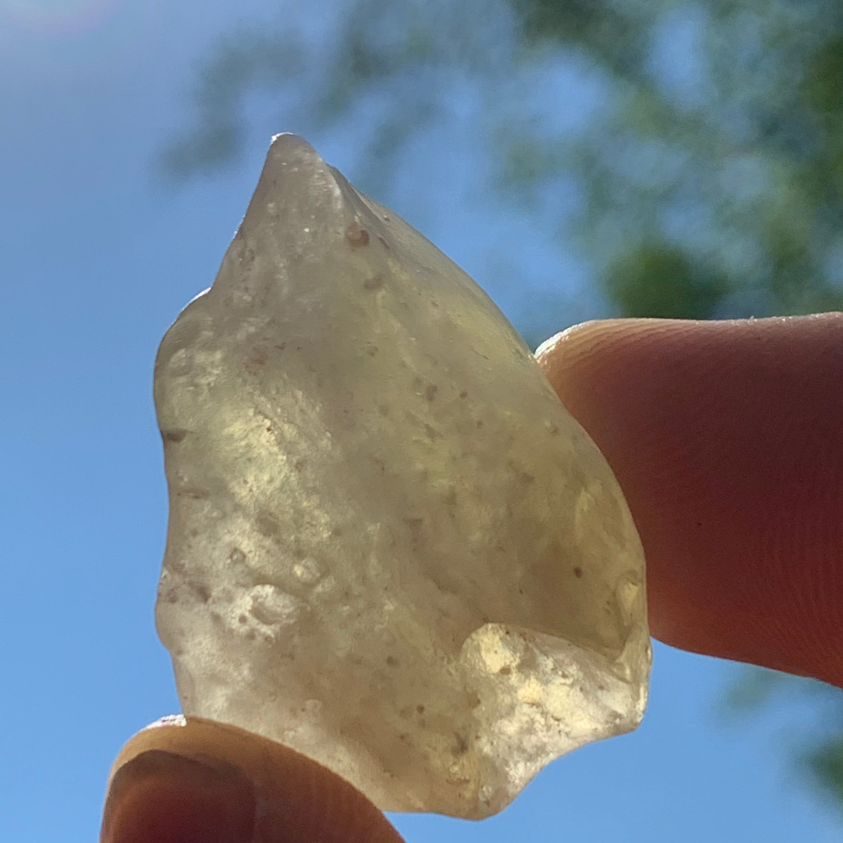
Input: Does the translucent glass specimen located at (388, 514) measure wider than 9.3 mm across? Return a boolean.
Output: True
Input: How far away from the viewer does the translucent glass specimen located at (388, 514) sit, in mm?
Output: Maybe 71 mm.
